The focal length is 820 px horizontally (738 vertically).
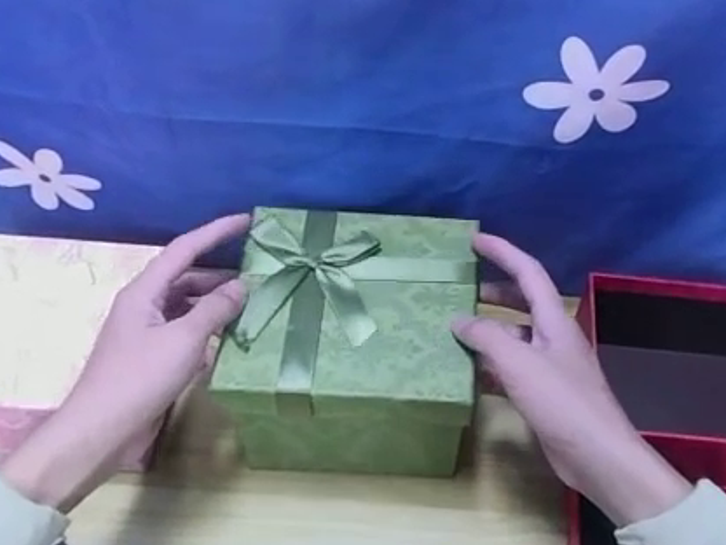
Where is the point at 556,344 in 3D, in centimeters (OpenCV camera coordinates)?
(10.8, 4.5, 44.8)

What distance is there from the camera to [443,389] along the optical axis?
1.538 ft

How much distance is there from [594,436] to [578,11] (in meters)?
0.265

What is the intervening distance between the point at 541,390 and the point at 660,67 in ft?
0.742

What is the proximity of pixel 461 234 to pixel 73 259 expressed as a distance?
0.264 metres

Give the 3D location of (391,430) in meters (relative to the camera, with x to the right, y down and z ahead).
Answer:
(0.019, 0.111, 0.523)

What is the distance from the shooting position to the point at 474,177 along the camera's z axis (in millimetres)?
572

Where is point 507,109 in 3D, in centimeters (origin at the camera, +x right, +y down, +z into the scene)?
(9.2, -11.6, 52.0)

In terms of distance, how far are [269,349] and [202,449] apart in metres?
0.158

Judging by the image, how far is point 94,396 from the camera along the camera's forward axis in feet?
1.405

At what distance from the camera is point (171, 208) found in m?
0.646

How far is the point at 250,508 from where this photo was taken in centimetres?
57.3

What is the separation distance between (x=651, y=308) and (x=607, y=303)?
0.035 meters

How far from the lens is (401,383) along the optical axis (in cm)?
47.0

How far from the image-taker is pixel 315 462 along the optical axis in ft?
1.884

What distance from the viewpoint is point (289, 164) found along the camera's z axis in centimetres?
58.8

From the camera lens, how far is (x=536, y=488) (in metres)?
0.576
